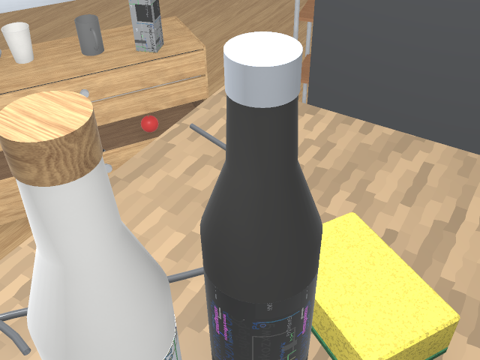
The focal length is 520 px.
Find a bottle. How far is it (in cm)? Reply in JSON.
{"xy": [261, 211], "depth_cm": 22.4}
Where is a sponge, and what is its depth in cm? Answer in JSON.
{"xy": [375, 300], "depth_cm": 34.1}
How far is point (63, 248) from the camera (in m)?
0.181
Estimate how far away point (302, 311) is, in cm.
26.6
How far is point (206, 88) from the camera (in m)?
1.815
